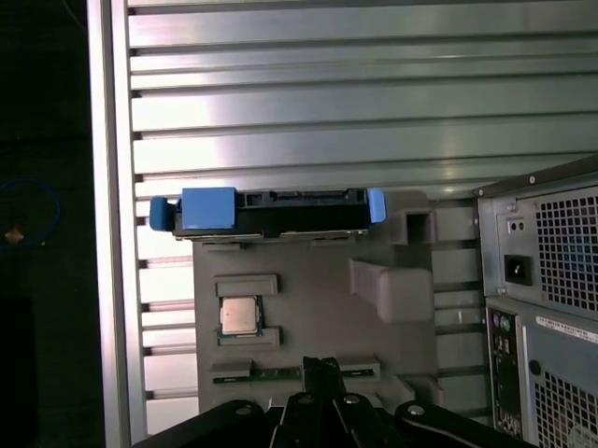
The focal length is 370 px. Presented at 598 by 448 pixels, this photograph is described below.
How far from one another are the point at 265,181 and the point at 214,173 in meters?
0.048

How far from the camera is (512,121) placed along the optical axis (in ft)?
1.167

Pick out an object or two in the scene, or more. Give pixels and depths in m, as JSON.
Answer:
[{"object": "memory stick", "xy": [272, 375], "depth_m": 0.316}, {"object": "processor chip", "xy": [240, 317], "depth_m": 0.322}]

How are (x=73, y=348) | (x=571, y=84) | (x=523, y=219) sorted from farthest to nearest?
1. (x=73, y=348)
2. (x=571, y=84)
3. (x=523, y=219)

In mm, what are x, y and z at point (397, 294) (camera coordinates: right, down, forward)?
(53, 36, 199)

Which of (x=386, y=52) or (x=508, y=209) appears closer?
(x=508, y=209)

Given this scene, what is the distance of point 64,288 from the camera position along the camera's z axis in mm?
1141

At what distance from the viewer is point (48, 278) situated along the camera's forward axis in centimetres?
114.1

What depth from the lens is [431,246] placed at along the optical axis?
35.1 cm

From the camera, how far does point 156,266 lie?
340 mm

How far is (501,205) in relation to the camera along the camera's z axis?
0.328 meters

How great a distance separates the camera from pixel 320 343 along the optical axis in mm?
335

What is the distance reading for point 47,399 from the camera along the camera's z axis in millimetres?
1126

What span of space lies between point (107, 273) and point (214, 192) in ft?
0.690

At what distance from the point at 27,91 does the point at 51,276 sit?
1.950 feet

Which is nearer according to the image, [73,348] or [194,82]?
[194,82]

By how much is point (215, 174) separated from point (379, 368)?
8.89 inches

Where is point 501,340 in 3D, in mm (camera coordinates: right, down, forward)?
(175, 97, 316)
